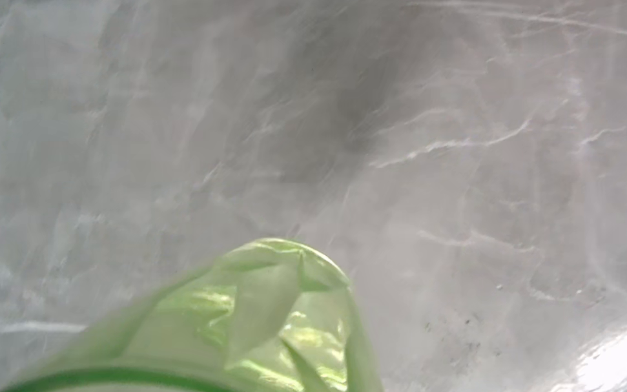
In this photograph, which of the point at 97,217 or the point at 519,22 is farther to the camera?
the point at 97,217

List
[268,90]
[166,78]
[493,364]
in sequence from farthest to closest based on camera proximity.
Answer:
[166,78] → [268,90] → [493,364]

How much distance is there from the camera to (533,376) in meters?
0.210

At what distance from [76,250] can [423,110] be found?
23.3 cm

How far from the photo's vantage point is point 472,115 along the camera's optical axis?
0.211m

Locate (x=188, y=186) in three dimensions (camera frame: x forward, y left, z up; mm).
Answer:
(272, 70, 5)

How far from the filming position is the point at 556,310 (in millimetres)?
204

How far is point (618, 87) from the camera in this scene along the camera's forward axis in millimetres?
187

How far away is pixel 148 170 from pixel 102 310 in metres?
0.093

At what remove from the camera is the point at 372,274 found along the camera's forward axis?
0.774 feet

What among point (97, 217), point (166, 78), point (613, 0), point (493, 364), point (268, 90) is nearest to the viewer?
point (613, 0)

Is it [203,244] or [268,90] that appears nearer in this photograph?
[268,90]

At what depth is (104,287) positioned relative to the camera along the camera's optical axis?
299mm

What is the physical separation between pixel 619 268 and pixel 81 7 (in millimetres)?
329

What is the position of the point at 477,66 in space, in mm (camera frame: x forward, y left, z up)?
(209, -83, 61)

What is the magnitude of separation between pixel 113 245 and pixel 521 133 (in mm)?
249

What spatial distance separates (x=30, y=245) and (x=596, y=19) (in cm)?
35.5

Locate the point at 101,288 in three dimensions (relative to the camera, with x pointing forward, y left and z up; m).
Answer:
(0.300, 0.130, -0.055)

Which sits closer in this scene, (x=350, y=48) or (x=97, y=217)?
(x=350, y=48)

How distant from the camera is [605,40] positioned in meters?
0.187

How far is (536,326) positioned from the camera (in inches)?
8.17

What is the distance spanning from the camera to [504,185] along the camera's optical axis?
8.19 inches

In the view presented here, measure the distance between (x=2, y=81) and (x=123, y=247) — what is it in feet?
0.409
